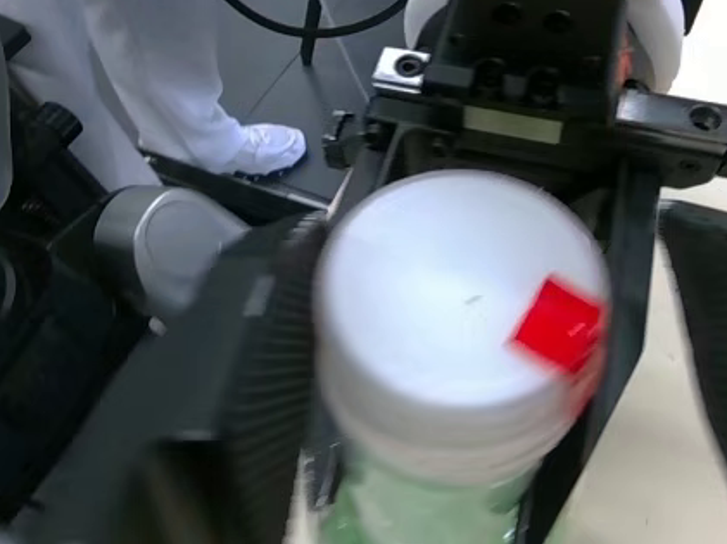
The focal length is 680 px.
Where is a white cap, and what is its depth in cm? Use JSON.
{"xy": [434, 272], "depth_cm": 9.0}
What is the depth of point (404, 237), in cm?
9.3
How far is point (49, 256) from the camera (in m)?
0.384
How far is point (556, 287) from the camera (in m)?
0.089
